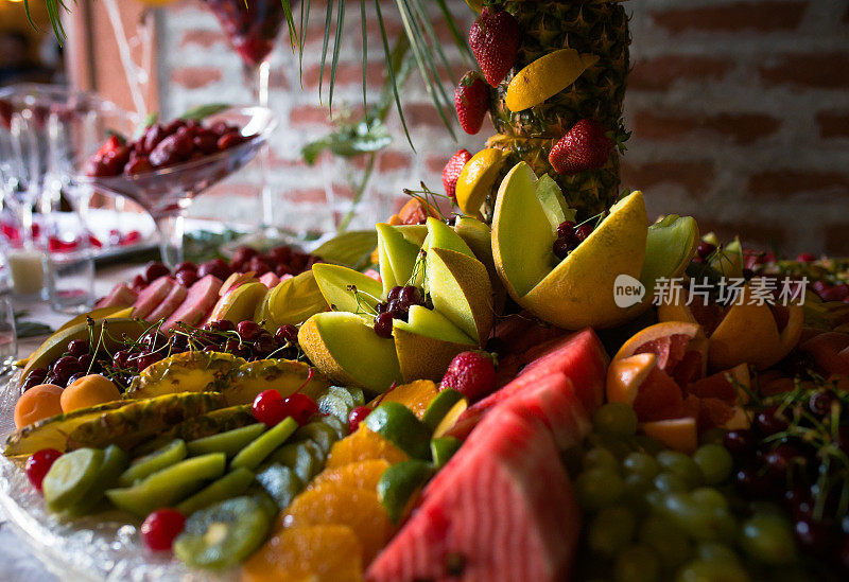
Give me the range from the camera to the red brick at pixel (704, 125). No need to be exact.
130 cm
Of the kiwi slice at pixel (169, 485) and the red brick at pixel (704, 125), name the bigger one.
the red brick
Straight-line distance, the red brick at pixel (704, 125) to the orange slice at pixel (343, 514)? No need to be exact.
90 cm
